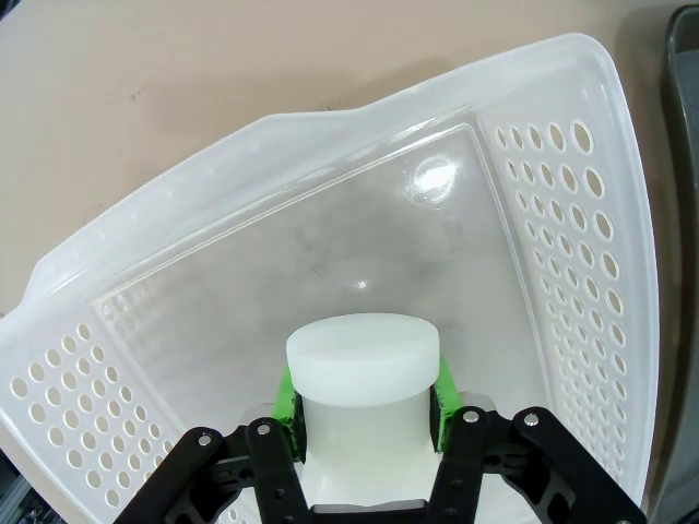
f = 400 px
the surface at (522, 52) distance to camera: 6.0 cm
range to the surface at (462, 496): 7.5 cm
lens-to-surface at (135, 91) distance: 13.1 cm
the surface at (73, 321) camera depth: 14.3 cm
